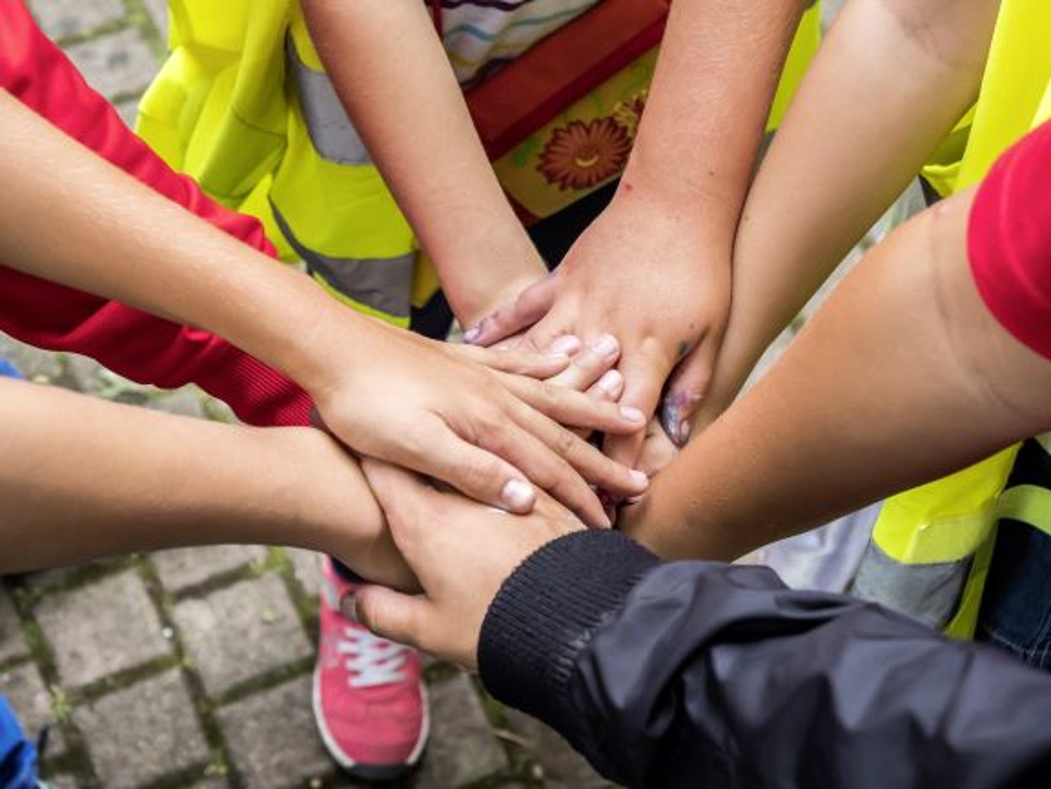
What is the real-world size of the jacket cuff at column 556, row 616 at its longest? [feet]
0.3 feet
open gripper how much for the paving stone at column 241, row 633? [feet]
0.3 feet
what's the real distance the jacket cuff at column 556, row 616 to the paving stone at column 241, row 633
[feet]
2.2 feet
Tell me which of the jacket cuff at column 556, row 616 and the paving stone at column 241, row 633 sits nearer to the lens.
The jacket cuff
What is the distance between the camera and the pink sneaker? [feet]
5.4 feet
